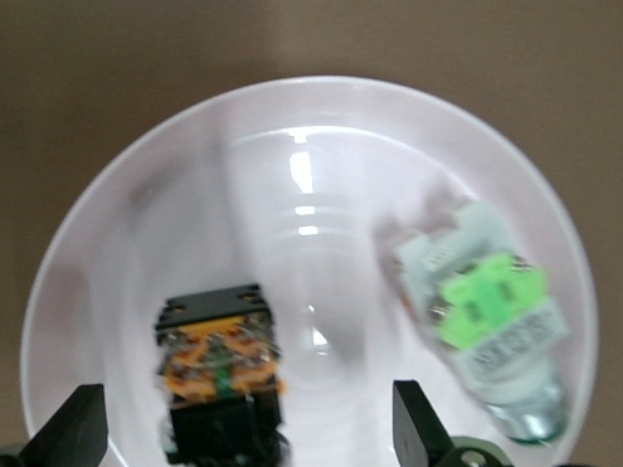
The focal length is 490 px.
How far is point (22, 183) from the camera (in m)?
0.15
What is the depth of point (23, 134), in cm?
14.9
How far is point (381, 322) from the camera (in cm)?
17.1
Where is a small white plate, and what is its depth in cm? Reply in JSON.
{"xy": [282, 185], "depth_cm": 15.9}
